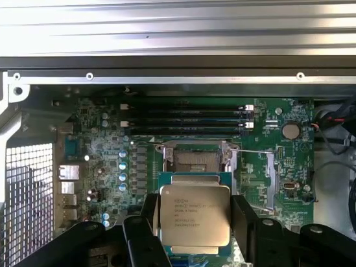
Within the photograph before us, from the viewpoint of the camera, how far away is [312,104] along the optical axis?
0.31 meters

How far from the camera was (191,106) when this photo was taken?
1.030 feet

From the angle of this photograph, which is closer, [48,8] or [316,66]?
[316,66]

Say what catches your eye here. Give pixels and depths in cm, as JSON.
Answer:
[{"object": "cpu", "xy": [194, 216], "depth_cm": 13.7}]

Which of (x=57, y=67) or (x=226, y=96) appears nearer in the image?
(x=57, y=67)

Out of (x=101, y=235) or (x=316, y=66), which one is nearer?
(x=101, y=235)

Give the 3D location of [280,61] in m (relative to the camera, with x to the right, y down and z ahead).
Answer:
(0.065, -0.046, 0.163)

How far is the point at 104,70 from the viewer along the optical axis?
0.540 feet

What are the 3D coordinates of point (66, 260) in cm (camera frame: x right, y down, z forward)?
(-3.6, 4.1, 8.2)

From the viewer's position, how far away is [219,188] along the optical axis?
0.455ft

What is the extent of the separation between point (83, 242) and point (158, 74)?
10.9cm

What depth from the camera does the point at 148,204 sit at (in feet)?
0.42

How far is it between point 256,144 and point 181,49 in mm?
157

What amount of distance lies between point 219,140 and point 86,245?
239 millimetres

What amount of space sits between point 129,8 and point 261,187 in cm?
29.1

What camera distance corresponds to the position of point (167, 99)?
317 millimetres

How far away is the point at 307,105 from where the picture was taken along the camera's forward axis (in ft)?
1.03

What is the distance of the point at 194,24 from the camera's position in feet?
1.11
